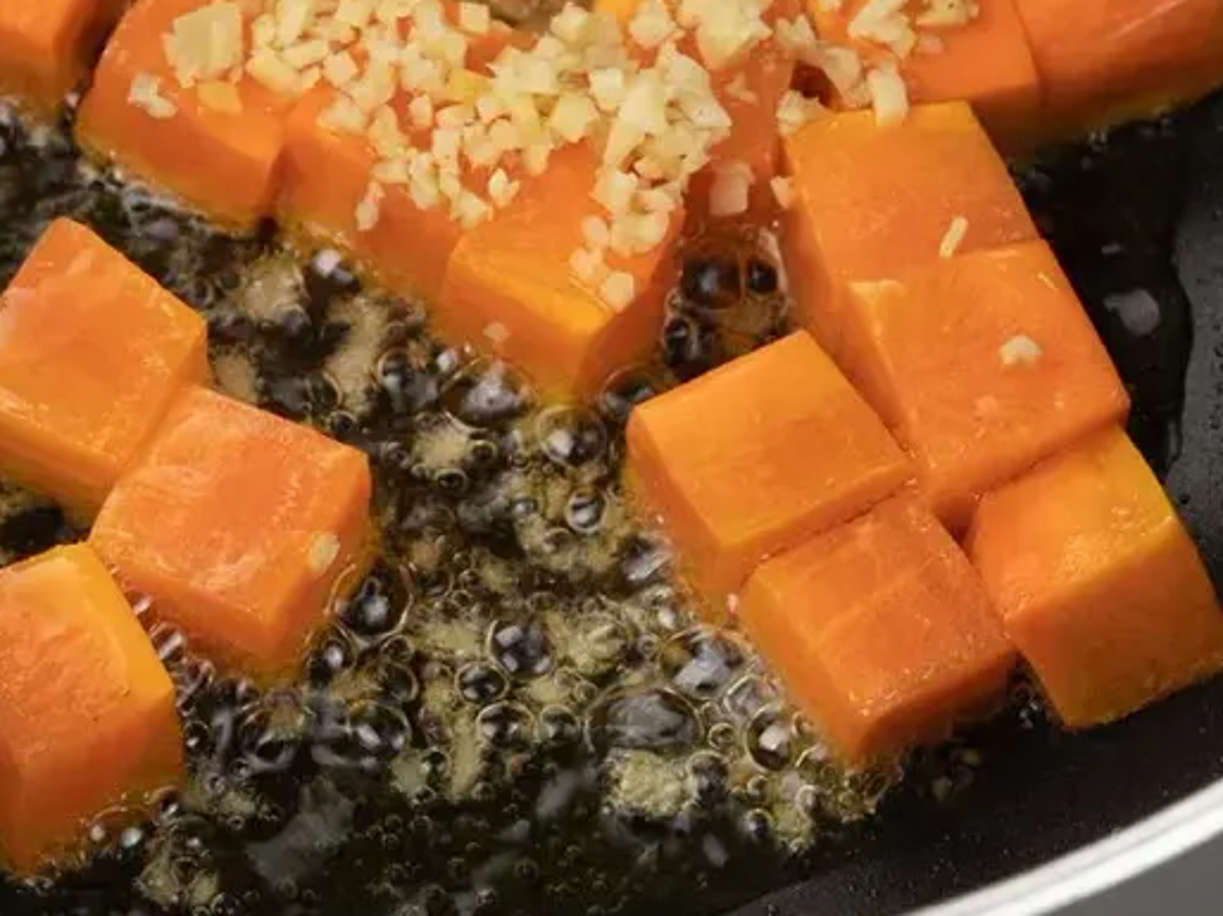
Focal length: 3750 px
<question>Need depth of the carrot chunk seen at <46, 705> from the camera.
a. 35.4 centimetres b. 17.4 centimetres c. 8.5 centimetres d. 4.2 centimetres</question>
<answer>a</answer>
